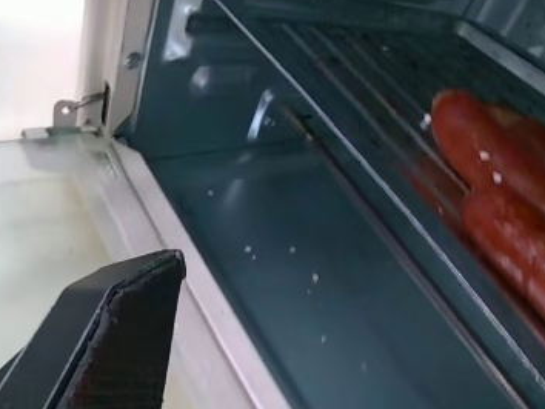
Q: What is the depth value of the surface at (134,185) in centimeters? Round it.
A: 25 cm.
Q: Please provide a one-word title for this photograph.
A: Sausages
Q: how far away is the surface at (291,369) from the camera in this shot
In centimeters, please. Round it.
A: 21 cm.
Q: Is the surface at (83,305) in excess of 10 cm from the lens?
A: No.
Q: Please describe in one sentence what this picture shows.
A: The picture shows the dark interior of an open oven-like appliance, with reddish sausages resting on a rack at the right and small white crumbs scattered on the surface below.
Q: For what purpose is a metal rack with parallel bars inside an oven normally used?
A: Supporting food during cooking
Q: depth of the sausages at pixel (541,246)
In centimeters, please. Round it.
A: 15 cm.
